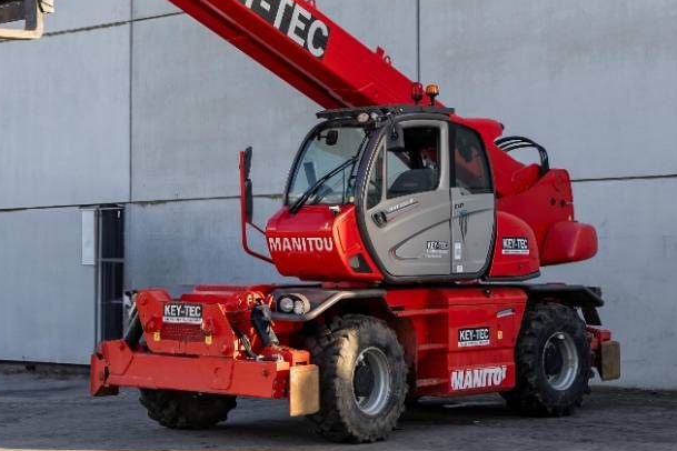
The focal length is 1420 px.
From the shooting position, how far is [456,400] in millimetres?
16462

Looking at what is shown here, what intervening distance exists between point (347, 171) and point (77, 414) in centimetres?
434

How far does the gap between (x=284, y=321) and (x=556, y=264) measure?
458 centimetres

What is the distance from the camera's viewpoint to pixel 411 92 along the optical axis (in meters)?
14.4

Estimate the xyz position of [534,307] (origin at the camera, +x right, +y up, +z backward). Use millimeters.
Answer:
(2014, -840, -14761)

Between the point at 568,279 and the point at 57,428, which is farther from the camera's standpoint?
the point at 568,279

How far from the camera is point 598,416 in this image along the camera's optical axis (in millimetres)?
14603

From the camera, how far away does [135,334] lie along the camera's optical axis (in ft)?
43.0

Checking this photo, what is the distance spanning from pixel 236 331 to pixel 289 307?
55cm

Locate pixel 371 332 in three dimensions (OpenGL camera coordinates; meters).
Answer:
(0.29, -0.94, -12.48)

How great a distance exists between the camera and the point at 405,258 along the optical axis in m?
13.0

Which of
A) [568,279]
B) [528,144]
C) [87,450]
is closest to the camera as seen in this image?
[87,450]

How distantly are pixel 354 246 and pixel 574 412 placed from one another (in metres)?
3.58

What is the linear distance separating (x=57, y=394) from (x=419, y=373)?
607 centimetres

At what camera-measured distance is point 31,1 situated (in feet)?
34.5

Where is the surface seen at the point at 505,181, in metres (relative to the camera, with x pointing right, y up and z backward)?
(1.70, 0.45, -14.57)

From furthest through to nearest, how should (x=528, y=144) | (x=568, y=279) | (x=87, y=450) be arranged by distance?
1. (x=568, y=279)
2. (x=528, y=144)
3. (x=87, y=450)

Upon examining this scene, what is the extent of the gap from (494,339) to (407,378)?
1084mm

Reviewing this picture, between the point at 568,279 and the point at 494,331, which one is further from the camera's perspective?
the point at 568,279

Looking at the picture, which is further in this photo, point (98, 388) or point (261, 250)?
point (261, 250)

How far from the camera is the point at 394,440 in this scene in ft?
41.4

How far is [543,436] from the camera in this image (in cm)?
1285

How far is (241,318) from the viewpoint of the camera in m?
12.4
